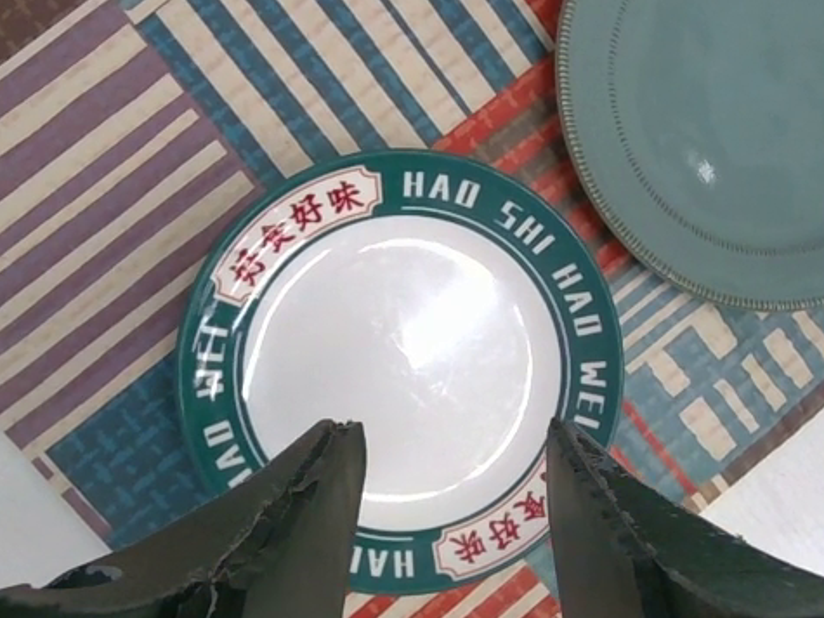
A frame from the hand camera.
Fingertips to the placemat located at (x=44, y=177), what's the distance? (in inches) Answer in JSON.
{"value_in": 10.7}
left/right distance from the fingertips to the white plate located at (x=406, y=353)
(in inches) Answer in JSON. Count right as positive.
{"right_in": -0.9}
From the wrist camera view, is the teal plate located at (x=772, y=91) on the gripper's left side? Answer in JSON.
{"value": false}
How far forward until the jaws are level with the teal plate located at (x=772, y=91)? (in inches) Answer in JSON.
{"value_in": 9.8}
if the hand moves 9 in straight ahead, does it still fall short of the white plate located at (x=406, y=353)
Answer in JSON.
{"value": false}
